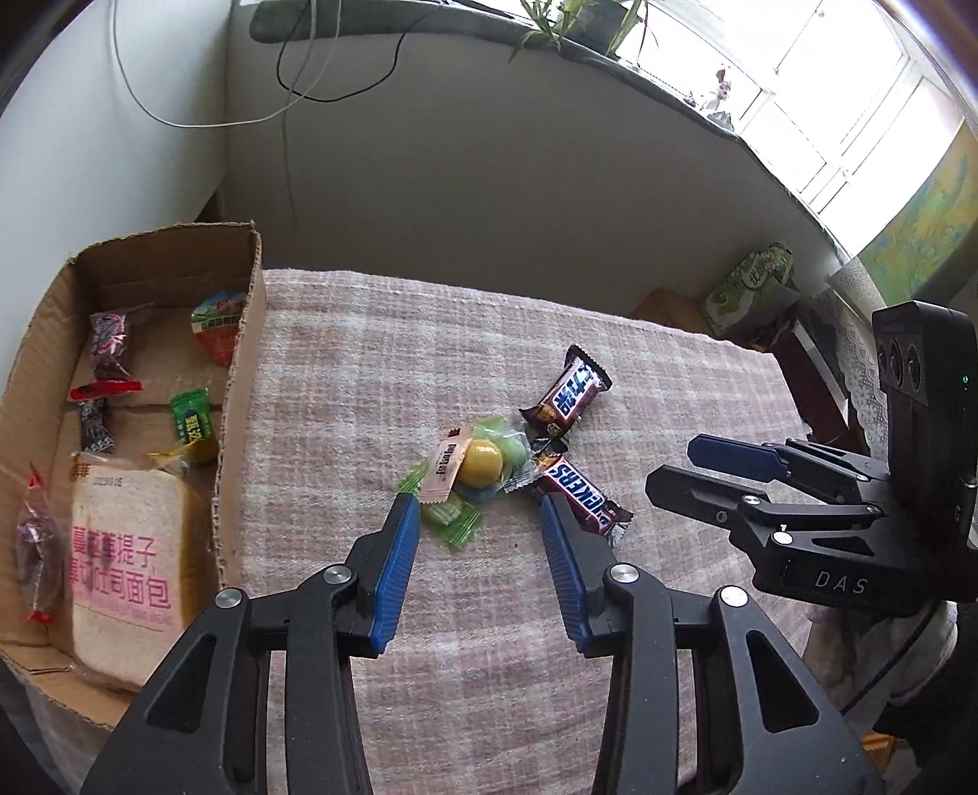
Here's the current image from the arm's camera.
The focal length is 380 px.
Suppose the image is cut down the middle and the two halves trade places. Would the part of the cardboard box at (x=175, y=266) then sit in the right-hand half? Yes
Hit the cardboard box at (x=175, y=266) from its right side, as seen in the image: would it move toward the picture's middle? No
